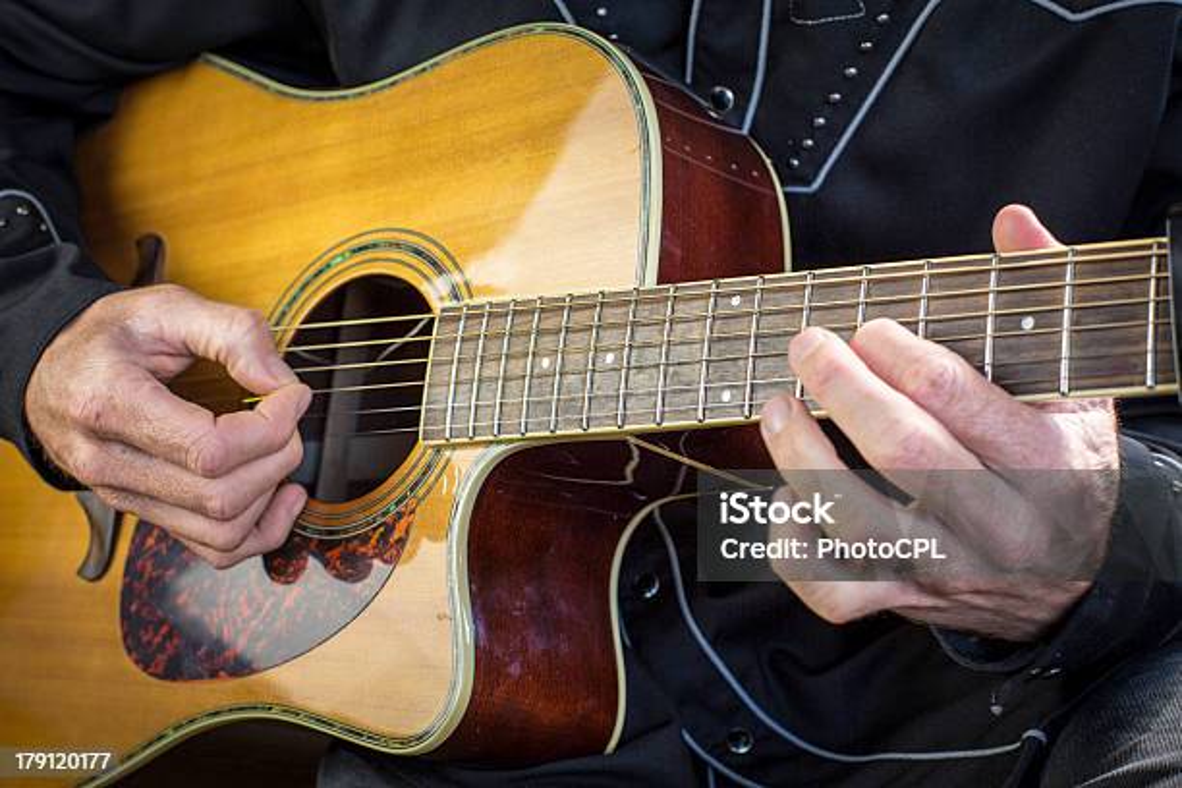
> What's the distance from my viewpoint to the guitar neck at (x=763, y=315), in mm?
The guitar neck at (x=763, y=315) sits 722 mm from the camera.
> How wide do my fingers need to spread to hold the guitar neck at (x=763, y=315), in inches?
A grasp on the guitar neck at (x=763, y=315) requires a jaw opening of about 1.9 in.
